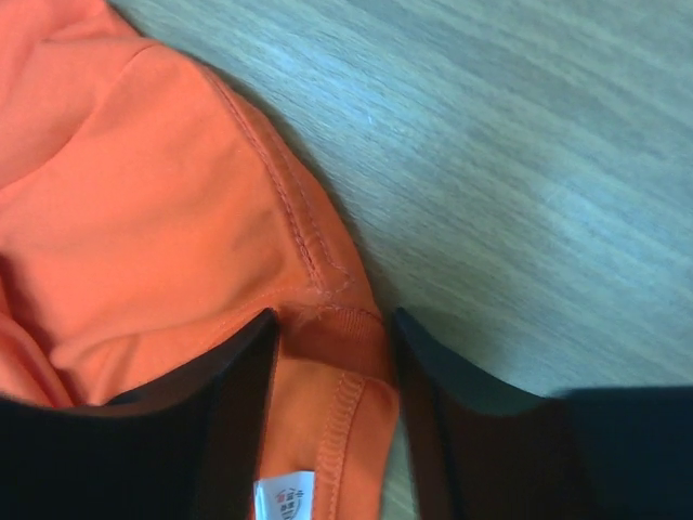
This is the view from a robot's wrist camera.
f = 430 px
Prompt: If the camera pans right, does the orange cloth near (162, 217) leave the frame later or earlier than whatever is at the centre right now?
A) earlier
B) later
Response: A) earlier

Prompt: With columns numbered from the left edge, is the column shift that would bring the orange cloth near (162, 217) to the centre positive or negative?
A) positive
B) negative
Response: A) positive

